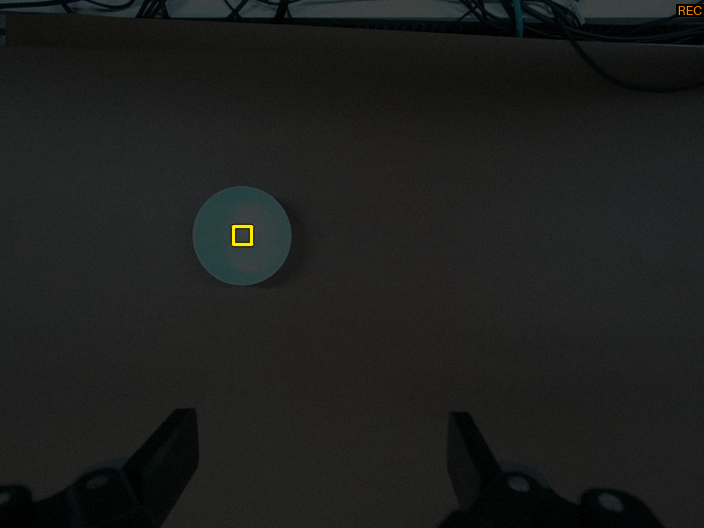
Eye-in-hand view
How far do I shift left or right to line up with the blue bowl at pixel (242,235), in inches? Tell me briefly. It's 5.2 inches to the left.
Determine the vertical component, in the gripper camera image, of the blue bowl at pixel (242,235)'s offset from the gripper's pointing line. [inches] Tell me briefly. Around 2.1 inches up, I think.
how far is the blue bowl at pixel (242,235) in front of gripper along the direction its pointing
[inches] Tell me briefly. It's 15.7 inches.
